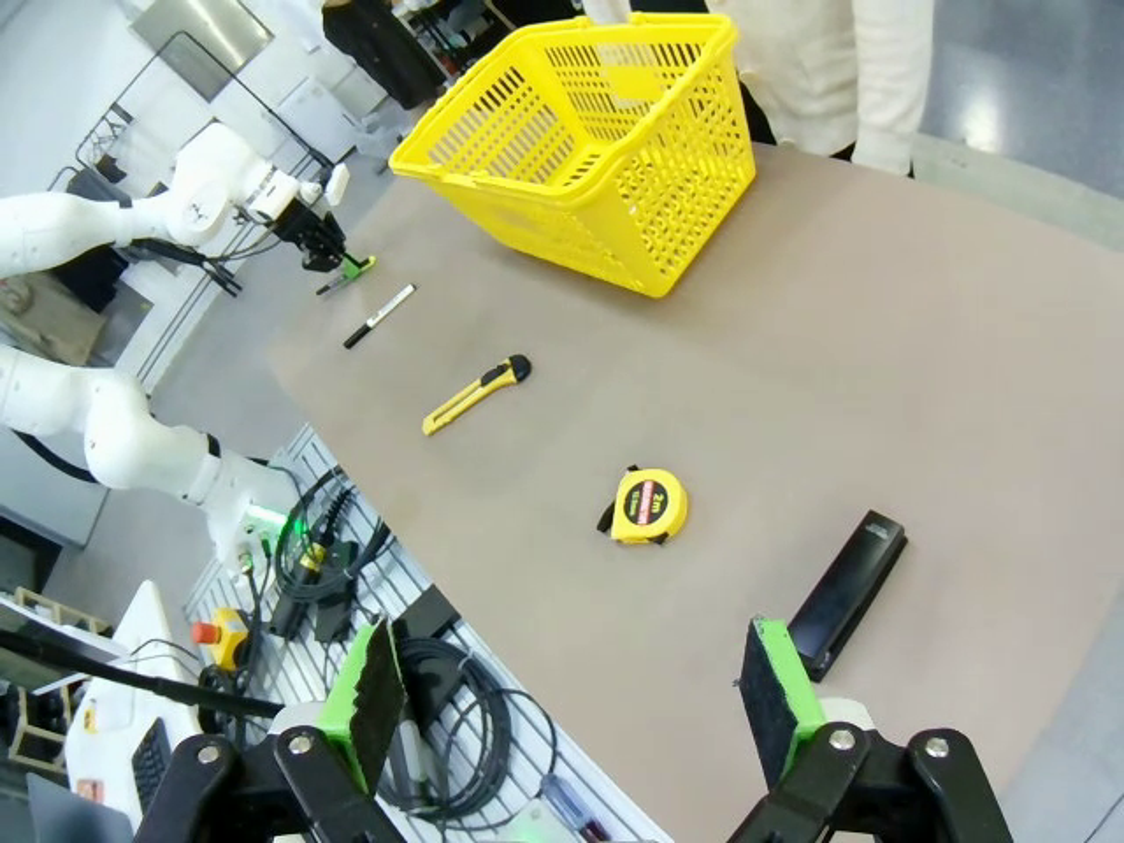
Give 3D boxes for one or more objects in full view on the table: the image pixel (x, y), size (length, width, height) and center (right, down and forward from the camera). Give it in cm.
yellow tape measure: [650, 506]; [6.9, 6.5, 2.3]; [6.9, 7.1, 51.0] cm

